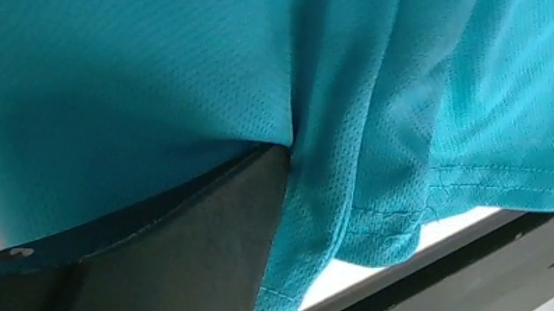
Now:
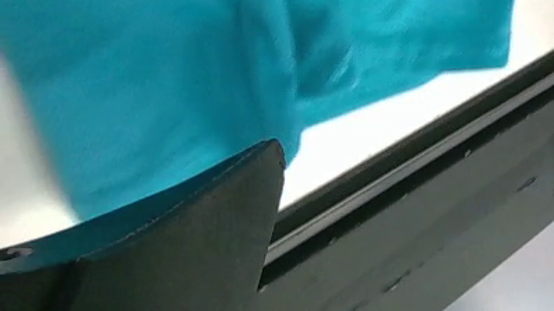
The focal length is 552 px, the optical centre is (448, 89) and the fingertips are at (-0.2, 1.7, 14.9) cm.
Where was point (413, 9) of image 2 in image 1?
[491, 133]
